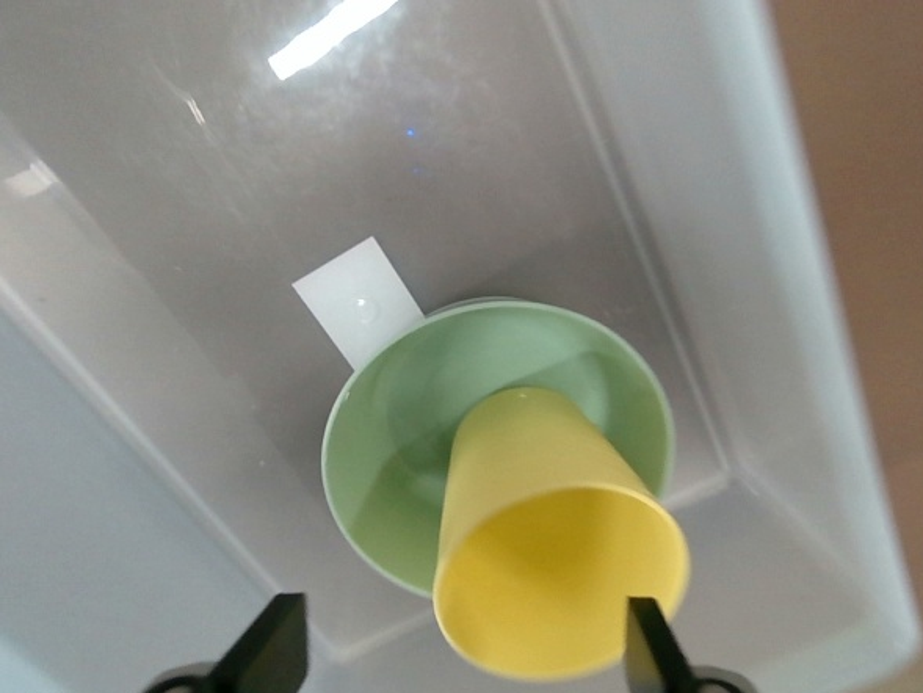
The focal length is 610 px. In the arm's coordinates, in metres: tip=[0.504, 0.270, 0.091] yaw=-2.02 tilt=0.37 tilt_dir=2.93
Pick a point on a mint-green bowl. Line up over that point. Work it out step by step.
Mint-green bowl: at (394, 455)
Going straight down, the gripper lands at: (460, 474)
Offset right in the picture ~ -0.026 m
Offset up in the picture ~ -0.007 m (as if seen from straight overhead; perspective puts the point's pixel above the landing spot)
Picture right, in the arm's axes = (cos(yaw), sin(yaw)) = (cos(-2.02), sin(-2.02)) = (-0.434, -0.901)
Picture up, in the arm's axes = (-sin(yaw), cos(yaw)) = (0.901, -0.434)
Move = offset right * picture right + offset up * picture up = -0.026 * (-0.434, -0.901) + (-0.007) * (0.901, -0.434) = (0.005, 0.026) m
Target = tip + move = (0.504, 0.270) + (0.005, 0.026) = (0.509, 0.296) m
Length of the move = sqrt(0.005**2 + 0.026**2) = 0.026 m
Lined up before moving (within 0.02 m)? 0.026 >= 0.02, so no
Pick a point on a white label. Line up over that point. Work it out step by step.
White label: at (362, 306)
Going straight down, the gripper lands at: (460, 474)
Offset right in the picture ~ -0.033 m
Offset up in the picture ~ 0.055 m
Picture right, in the arm's axes = (cos(yaw), sin(yaw)) = (cos(-2.02), sin(-2.02)) = (-0.434, -0.901)
Picture up, in the arm's axes = (-sin(yaw), cos(yaw)) = (0.901, -0.434)
Move = offset right * picture right + offset up * picture up = -0.033 * (-0.434, -0.901) + 0.055 * (0.901, -0.434) = (0.064, 0.006) m
Target = tip + move = (0.504, 0.270) + (0.064, 0.006) = (0.568, 0.276) m
Length of the move = sqrt(0.064**2 + 0.006**2) = 0.064 m
Lined up before moving (within 0.02 m)? 0.064 >= 0.02, so no
